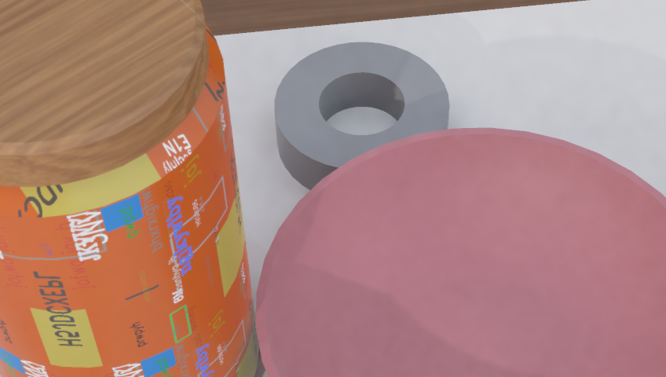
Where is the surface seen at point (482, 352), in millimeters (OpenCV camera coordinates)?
(49, 54, 415)

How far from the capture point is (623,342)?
0.413m

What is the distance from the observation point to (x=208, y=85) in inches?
12.29

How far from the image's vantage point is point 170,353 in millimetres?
349

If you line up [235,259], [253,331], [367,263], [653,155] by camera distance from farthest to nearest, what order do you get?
1. [653,155]
2. [367,263]
3. [253,331]
4. [235,259]

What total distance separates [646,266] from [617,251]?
0.039 ft

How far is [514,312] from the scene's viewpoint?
0.425 m

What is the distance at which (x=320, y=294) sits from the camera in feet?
1.372

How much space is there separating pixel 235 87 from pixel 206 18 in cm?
30.4

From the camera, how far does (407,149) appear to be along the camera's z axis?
0.433 meters

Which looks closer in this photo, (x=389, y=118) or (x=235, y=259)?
(x=235, y=259)

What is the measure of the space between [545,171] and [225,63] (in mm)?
145

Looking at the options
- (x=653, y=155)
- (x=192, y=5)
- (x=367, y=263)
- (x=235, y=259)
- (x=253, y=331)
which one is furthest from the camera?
(x=653, y=155)

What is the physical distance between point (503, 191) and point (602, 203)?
3.5 cm

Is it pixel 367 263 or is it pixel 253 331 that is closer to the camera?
pixel 253 331

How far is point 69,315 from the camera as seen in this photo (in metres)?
0.322

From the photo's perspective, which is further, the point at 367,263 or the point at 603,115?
the point at 603,115

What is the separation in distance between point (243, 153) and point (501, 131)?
0.335 ft

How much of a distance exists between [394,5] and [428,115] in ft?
1.157

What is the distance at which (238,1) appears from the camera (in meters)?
0.786

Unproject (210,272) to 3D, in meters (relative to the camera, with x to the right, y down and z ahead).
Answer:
(-0.033, 0.023, 0.341)

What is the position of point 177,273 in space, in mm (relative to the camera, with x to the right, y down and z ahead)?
(-40, 22, 326)

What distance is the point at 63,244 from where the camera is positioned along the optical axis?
0.300 metres
